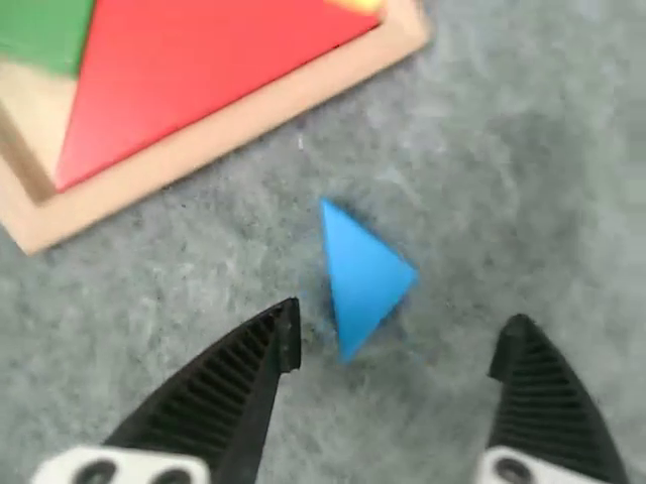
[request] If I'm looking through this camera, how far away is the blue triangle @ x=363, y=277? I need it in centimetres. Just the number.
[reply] 13.2
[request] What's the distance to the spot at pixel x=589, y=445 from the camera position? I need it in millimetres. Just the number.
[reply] 79
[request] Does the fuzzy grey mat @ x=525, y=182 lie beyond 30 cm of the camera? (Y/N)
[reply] N
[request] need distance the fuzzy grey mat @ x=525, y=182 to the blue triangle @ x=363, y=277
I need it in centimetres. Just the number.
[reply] 6.1
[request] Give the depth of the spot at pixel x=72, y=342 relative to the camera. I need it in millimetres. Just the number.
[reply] 128
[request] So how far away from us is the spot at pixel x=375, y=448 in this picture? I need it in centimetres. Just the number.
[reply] 14.9
